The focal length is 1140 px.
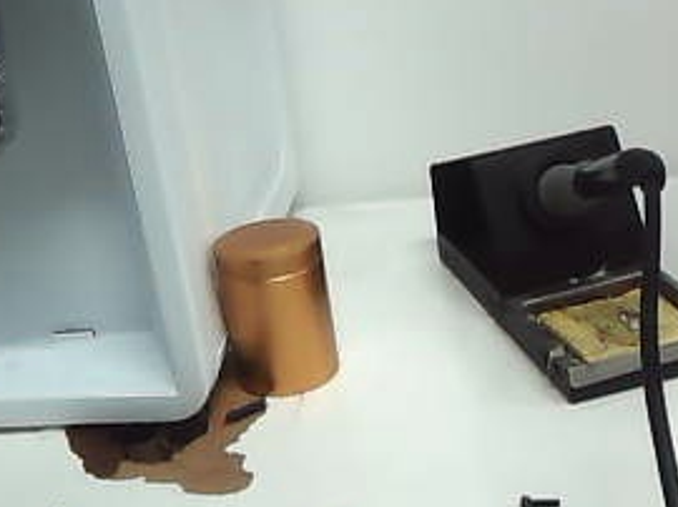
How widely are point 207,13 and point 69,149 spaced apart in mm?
84

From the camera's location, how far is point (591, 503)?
1.256 ft

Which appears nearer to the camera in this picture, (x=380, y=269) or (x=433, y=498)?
(x=433, y=498)

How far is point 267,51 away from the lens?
1.919 ft

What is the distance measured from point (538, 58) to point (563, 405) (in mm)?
242

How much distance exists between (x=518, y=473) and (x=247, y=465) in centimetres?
10.1

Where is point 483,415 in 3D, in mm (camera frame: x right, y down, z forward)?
(55, 62, 441)

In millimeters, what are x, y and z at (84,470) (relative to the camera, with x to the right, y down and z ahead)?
(-99, 84, 441)

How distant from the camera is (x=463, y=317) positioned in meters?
0.517

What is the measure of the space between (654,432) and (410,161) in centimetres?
32.2

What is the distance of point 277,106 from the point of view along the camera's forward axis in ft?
1.959

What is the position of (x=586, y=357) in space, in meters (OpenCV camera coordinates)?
(0.095, 0.040, 0.442)

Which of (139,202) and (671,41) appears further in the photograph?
(671,41)

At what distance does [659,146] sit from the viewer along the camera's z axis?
2.071ft

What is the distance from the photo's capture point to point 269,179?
0.577 metres

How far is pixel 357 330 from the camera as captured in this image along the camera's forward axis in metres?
0.518

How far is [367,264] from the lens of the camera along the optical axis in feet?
1.913

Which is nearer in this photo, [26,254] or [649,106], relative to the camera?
[26,254]

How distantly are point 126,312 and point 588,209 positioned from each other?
7.82 inches

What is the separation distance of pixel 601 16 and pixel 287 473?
1.033 feet

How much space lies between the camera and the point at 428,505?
0.393 metres
